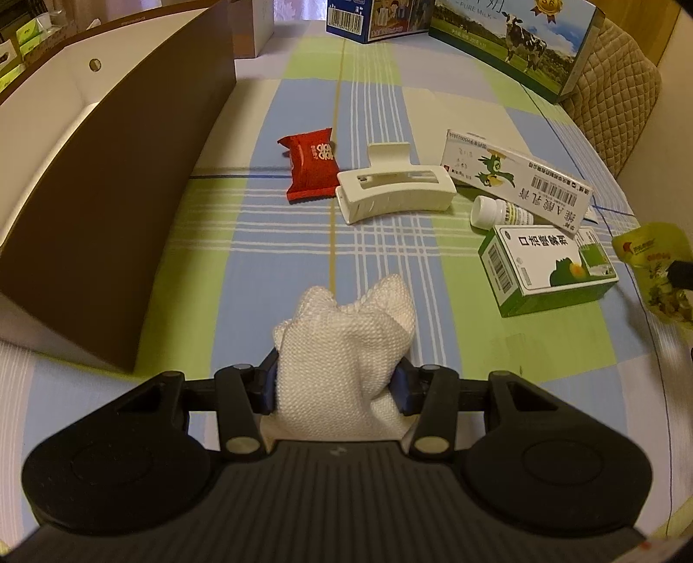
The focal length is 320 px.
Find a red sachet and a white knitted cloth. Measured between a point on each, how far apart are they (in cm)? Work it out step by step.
Red sachet: pixel (311, 166), depth ≈ 23.0 cm
White knitted cloth: pixel (341, 346), depth ≈ 11.0 cm
Difference across the image ≈ 10.7 cm
Depth difference = 23.0 − 11.0 = 12.0 cm
Total distance = √(difference across the image² + depth difference²) = √(10.7² + 12.0²) = 16.1 cm
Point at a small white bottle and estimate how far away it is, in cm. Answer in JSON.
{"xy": [497, 212], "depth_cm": 21.3}
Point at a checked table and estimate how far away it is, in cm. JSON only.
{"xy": [269, 269], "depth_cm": 20.2}
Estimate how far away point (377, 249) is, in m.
0.22
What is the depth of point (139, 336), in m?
0.17
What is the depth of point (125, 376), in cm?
15.5
